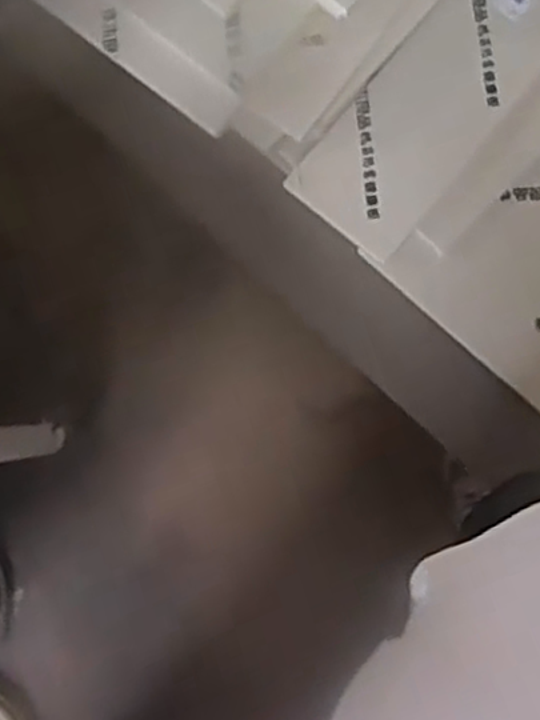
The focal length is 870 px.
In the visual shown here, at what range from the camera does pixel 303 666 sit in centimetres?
145.9

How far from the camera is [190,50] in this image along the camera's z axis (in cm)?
98.3

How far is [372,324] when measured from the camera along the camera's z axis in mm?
1140

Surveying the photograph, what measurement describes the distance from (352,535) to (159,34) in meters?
0.888

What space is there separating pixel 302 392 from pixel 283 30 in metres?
0.722

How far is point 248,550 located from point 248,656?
0.156 metres

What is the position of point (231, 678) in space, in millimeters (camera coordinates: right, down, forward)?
(-50, 468, 1443)

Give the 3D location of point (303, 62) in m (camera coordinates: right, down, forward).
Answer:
(0.039, -0.348, 0.980)

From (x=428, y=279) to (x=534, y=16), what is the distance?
37.0cm

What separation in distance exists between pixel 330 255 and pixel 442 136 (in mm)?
210

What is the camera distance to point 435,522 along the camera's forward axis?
150.3cm

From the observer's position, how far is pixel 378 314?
1125 mm

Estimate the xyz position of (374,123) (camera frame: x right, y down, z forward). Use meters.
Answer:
(0.130, -0.294, 1.049)

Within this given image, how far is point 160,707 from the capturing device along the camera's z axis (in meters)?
1.480

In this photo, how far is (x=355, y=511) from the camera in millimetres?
1517

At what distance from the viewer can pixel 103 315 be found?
163.7 centimetres

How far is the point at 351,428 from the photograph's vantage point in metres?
1.538

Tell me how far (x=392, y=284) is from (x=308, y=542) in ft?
1.890
